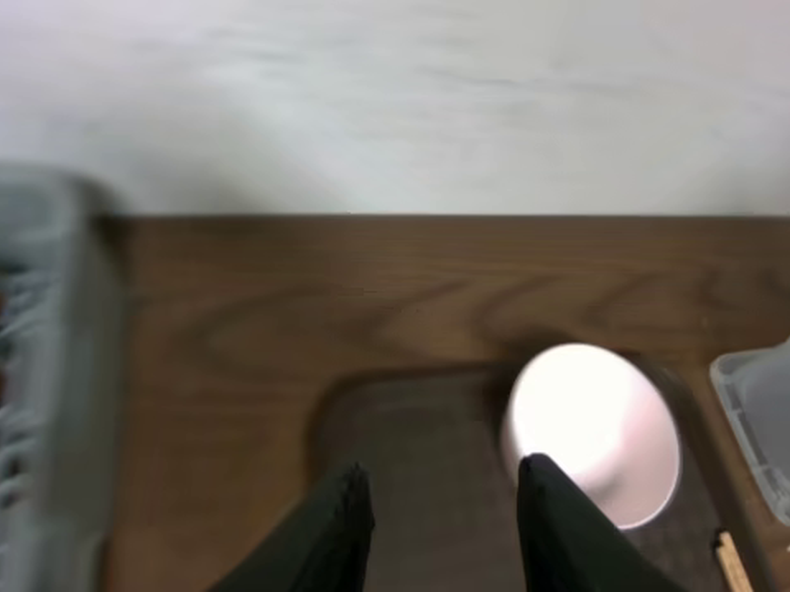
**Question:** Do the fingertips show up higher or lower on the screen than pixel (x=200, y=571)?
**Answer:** The fingertips are higher in the camera image.

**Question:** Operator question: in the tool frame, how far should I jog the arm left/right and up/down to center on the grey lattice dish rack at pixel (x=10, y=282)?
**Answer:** Go 25.1 cm to the left and 5.8 cm down.

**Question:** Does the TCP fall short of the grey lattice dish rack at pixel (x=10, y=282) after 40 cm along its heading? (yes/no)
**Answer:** no

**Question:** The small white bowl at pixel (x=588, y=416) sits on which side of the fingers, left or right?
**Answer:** Going by the photo, right.

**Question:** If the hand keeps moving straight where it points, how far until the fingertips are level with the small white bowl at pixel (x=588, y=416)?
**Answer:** The small white bowl at pixel (x=588, y=416): 23.4 cm.

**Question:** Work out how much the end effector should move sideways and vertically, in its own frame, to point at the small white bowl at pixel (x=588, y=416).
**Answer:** To center the small white bowl at pixel (x=588, y=416) on the tool axis, the gripper moves 11.1 cm to the right and 17.3 cm down.

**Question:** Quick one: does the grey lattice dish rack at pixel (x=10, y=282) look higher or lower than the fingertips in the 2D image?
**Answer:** In the 2D image, the grey lattice dish rack at pixel (x=10, y=282) appears higher than the fingertips.

